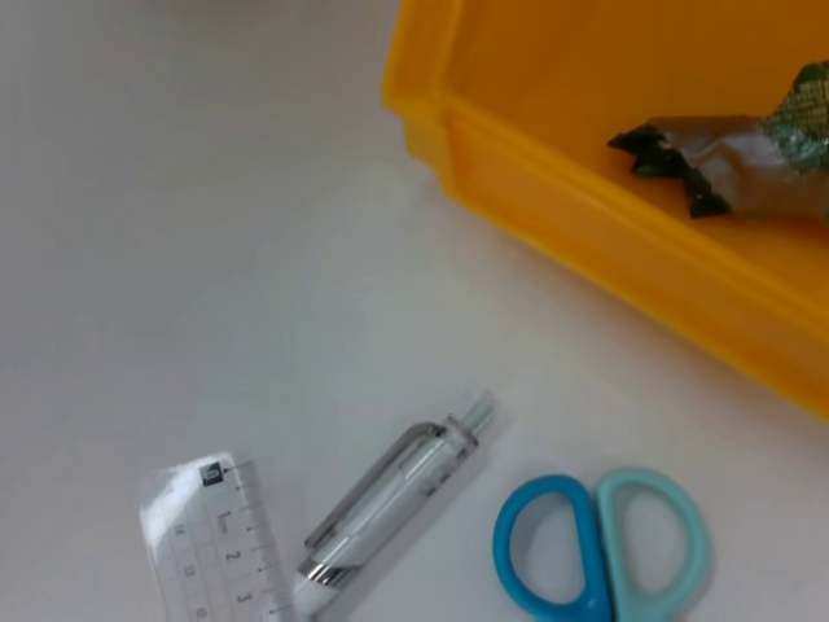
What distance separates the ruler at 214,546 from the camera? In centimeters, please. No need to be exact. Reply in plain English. The distance from the camera to the ruler at 214,546 is 20cm.
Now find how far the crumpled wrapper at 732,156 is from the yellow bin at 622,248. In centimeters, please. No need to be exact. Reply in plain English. As the crow flies, the yellow bin at 622,248 to the crumpled wrapper at 732,156 is 6cm.
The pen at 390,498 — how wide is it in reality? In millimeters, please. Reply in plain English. The physical width of the pen at 390,498 comes out to 16mm.
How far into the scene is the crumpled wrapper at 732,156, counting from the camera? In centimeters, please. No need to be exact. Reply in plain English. The estimated depth of the crumpled wrapper at 732,156 from the camera is 21cm.
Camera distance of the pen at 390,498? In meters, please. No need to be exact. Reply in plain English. In camera coordinates, the pen at 390,498 has a depth of 0.20m.
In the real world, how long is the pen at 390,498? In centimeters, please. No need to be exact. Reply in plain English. The span of the pen at 390,498 along its longest direction is 7cm.
